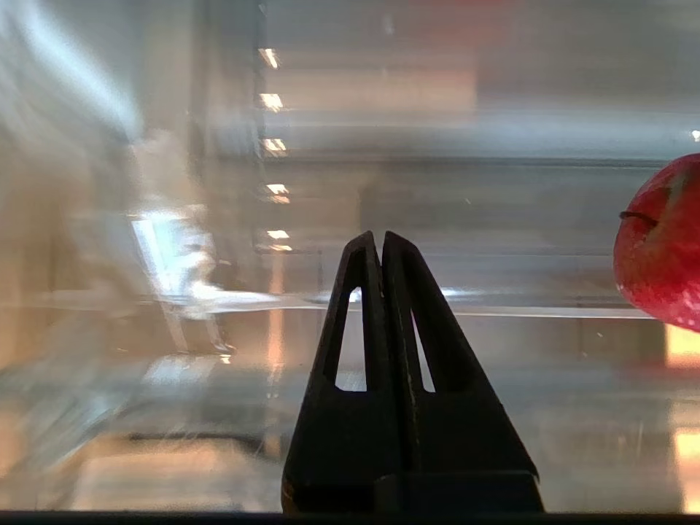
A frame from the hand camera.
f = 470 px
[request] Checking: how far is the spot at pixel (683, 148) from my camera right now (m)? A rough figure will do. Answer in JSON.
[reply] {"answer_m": 0.28}
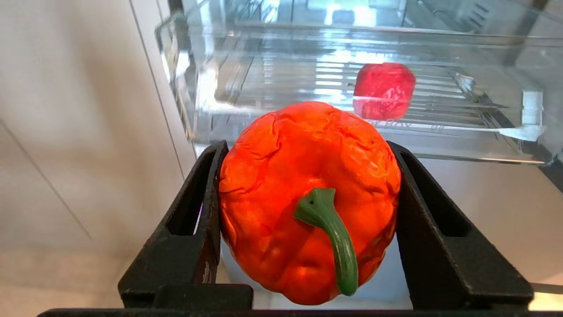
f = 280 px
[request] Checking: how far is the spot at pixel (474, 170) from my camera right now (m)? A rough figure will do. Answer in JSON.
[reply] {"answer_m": 0.64}
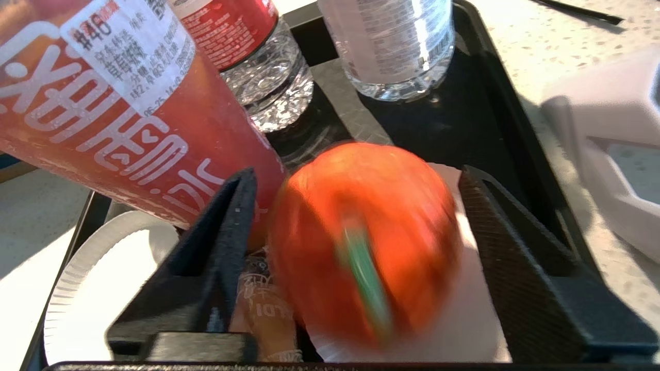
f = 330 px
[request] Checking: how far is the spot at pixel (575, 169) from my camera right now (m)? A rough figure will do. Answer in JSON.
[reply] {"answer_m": 0.17}
